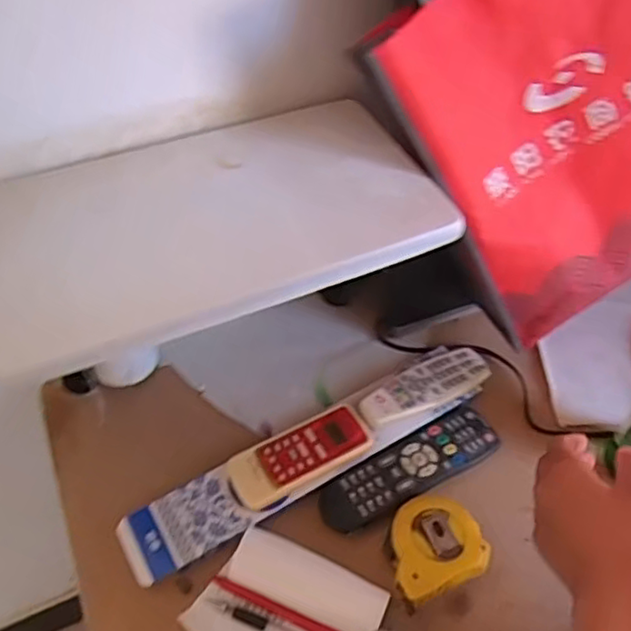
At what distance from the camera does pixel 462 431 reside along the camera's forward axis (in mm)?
608

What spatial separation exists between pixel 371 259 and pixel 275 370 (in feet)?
0.84

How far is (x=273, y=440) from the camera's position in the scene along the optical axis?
0.58 metres

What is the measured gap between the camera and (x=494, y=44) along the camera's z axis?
48.5 cm

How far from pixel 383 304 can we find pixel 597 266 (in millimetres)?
231

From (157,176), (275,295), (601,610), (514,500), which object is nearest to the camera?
(601,610)

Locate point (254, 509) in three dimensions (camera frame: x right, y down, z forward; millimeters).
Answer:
(-54, 171, 548)

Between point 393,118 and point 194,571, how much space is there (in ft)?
1.36

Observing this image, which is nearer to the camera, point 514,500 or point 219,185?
point 219,185

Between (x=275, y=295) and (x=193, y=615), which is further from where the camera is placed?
(x=193, y=615)

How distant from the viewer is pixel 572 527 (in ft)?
1.35

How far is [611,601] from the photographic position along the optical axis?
369 millimetres

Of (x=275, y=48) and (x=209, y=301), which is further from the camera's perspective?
(x=275, y=48)

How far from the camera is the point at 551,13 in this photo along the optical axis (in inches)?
18.92

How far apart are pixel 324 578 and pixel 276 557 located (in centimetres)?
4.4

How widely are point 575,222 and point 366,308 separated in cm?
24.6

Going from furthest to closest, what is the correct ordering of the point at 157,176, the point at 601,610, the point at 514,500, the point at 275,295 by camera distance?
the point at 514,500
the point at 157,176
the point at 275,295
the point at 601,610

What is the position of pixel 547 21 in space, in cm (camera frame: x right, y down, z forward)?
(18.1, -22.9, 48.4)

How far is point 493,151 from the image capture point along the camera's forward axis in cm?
51.9

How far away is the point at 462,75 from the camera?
19.11 inches

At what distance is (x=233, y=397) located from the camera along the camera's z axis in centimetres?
66.1

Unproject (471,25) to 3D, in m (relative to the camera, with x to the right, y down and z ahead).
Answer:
(0.118, -0.220, 0.469)

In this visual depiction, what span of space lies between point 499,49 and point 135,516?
1.619ft
